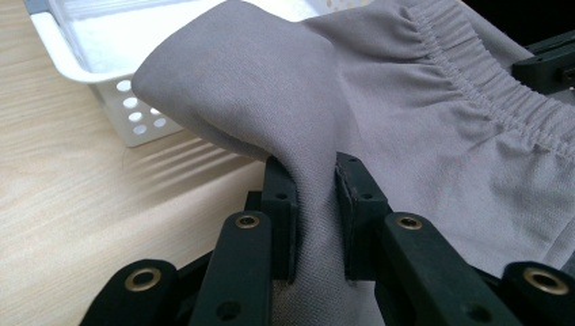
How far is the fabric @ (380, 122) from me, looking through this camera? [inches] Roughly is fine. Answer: About 7 in.
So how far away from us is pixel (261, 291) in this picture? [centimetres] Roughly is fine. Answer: About 5 cm.
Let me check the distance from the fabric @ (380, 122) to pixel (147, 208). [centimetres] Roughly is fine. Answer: About 17 cm.
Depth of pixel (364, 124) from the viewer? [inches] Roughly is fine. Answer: About 6 in.
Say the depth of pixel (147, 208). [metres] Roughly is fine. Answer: About 0.21 m.
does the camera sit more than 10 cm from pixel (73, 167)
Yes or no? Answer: Yes.
